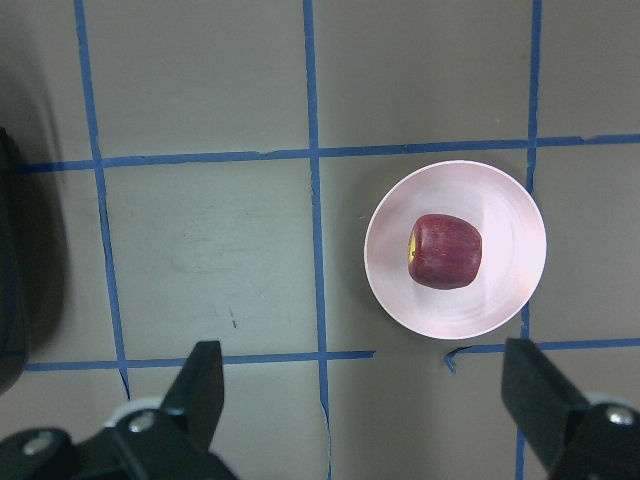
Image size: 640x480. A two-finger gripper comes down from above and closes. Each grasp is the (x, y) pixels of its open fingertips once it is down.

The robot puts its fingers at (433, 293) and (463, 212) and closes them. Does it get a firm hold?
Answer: Yes

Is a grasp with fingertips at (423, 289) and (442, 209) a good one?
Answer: Yes

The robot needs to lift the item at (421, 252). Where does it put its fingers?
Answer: [[400, 245], [484, 257]]

